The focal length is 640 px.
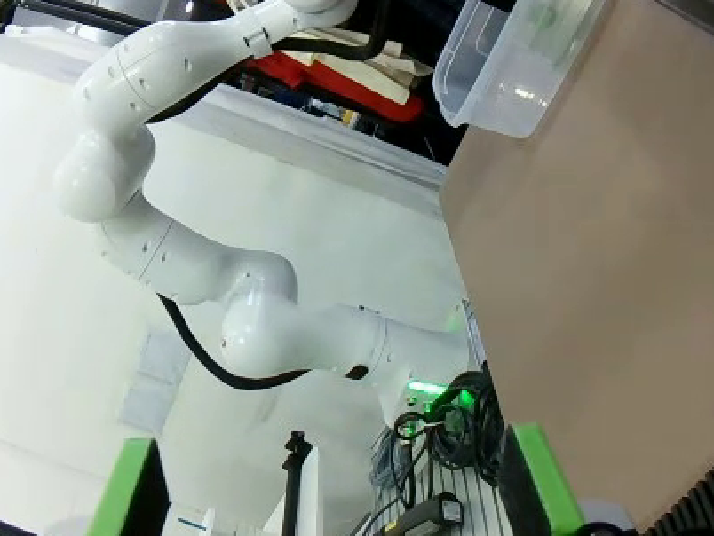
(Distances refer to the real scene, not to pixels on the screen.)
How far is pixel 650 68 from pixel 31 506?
9.364 ft

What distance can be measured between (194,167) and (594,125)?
4.990 ft

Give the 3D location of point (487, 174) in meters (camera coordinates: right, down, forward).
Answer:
(0.180, -0.128, 0.866)

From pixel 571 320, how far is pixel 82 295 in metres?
2.005

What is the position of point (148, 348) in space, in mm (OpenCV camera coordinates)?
(-775, 303, 2292)

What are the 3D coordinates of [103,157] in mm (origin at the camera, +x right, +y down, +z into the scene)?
(-314, -139, 748)

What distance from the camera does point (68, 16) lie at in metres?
1.965

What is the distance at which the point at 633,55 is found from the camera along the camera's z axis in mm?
580

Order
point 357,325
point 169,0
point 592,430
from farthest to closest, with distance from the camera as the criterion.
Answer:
point 169,0 → point 357,325 → point 592,430

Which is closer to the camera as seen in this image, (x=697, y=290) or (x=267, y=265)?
(x=697, y=290)

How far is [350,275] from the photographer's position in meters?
2.130

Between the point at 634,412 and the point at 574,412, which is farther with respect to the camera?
the point at 574,412

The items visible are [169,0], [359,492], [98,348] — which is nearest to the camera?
[98,348]

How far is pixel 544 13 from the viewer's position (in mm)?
650

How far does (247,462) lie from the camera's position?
256.4cm

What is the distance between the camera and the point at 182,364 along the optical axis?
2.376 metres

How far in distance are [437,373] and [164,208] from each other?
1.290 m

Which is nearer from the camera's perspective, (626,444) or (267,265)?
(626,444)

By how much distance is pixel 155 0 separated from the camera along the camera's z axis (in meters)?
5.111

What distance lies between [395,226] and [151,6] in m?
4.199

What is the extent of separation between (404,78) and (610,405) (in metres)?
1.701

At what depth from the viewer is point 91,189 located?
763mm

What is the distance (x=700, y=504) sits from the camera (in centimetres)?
32.2
